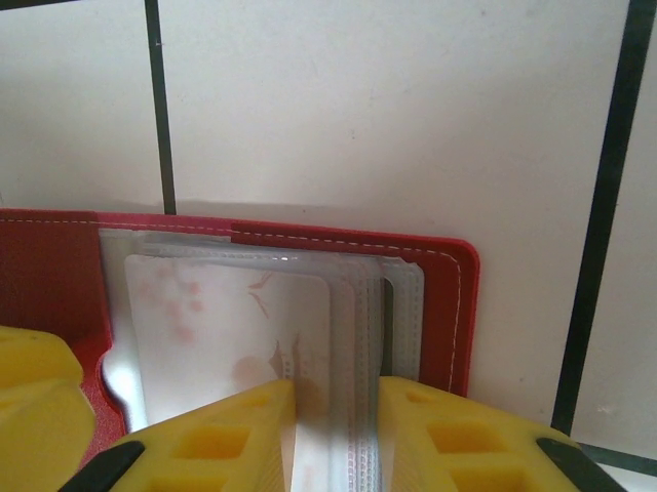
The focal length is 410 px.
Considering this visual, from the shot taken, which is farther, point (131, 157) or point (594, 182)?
point (131, 157)

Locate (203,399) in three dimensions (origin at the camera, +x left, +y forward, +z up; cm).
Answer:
(3.1, 10.2, -3.7)

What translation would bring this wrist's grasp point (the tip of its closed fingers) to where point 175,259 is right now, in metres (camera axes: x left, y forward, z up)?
(0.038, 0.002, 0.032)

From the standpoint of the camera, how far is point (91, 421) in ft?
0.299

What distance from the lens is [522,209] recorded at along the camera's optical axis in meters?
0.079

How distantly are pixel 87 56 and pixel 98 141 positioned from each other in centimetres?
2.2

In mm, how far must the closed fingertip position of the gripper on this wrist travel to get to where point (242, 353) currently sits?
24

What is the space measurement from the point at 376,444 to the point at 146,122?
98mm

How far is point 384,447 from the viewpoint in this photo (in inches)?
3.37

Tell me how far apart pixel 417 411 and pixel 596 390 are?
0.041 metres

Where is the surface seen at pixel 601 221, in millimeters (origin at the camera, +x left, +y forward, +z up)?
(-51, 75, 5)

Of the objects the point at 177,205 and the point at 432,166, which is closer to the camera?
the point at 432,166

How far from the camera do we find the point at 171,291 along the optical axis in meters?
0.097

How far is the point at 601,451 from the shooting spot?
0.280 feet

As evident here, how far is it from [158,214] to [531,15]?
0.317ft

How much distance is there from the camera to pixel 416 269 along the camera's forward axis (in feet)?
0.281

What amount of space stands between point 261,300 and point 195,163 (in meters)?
0.041

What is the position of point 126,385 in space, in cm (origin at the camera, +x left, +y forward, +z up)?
(6.1, 12.3, -4.1)

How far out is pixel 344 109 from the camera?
0.283 ft

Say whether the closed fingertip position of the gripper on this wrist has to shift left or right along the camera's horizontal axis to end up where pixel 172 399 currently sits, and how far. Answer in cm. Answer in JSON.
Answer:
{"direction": "left", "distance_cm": 4.3}

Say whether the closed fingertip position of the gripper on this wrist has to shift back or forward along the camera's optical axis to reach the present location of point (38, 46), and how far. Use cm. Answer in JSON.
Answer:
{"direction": "forward", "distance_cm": 1.8}

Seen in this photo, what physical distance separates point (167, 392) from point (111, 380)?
0.032 meters

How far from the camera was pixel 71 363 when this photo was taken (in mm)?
105

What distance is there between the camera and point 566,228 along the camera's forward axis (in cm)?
7.7

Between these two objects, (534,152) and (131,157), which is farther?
(131,157)
